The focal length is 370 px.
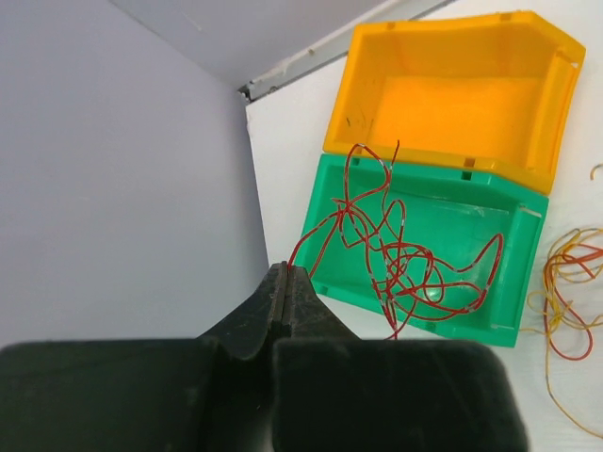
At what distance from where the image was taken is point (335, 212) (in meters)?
0.347

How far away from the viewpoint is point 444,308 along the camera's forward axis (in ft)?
1.047

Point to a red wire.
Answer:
(396, 265)

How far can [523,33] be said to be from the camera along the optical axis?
27.2cm

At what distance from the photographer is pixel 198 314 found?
35.2 centimetres

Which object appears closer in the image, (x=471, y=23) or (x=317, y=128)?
(x=471, y=23)

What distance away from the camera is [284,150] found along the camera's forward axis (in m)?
0.444

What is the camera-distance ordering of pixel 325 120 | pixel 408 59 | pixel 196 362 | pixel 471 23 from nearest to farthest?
pixel 196 362 < pixel 471 23 < pixel 408 59 < pixel 325 120

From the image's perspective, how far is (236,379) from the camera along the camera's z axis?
1.76 inches

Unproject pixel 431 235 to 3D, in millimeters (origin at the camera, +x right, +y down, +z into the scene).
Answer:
(119, 4, 346)

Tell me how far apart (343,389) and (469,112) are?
36.9 cm

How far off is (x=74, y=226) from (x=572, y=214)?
38.9 cm

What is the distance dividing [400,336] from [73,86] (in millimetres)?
358

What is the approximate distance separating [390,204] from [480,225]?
0.276ft

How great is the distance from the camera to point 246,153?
49.8 centimetres

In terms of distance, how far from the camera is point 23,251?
0.238m

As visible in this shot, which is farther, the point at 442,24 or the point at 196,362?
the point at 442,24

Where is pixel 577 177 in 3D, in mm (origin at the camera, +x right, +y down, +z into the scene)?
(223, -44, 298)
